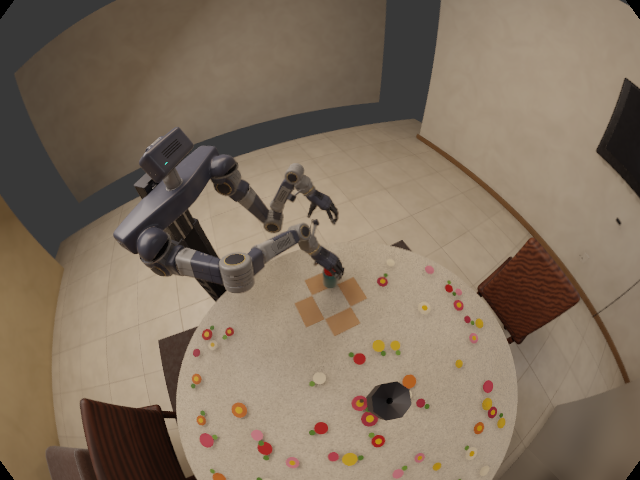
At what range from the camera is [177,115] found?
319.7 centimetres

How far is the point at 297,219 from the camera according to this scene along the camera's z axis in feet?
7.877

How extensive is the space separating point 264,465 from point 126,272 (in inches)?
97.40

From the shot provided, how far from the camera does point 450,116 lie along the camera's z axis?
109.22 inches

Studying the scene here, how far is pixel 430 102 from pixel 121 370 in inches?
202.51

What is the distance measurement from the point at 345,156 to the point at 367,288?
2.531 metres

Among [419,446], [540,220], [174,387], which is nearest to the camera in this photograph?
[419,446]

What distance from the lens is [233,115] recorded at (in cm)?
374.2

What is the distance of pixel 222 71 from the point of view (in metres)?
3.031

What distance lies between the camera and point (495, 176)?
249.9 cm

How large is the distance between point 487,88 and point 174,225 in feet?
11.515

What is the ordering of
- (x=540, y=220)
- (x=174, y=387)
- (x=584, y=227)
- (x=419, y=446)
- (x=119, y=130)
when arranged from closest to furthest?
(x=419, y=446), (x=174, y=387), (x=584, y=227), (x=540, y=220), (x=119, y=130)

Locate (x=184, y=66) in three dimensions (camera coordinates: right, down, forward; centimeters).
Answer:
(-222.3, -284.6, 263.8)

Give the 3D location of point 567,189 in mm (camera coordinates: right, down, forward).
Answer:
(2801, -571, 1533)

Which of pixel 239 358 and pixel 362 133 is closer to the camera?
pixel 239 358

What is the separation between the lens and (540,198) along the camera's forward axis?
76.29 inches

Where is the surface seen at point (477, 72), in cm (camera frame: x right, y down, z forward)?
(203.9, -216.9, 199.0)

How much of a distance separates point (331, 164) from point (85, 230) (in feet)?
13.543

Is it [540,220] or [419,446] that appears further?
[540,220]

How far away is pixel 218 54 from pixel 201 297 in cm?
375.8

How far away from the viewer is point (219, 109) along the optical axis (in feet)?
11.567

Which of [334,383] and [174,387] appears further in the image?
[174,387]

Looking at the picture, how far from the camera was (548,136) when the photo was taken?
1538mm
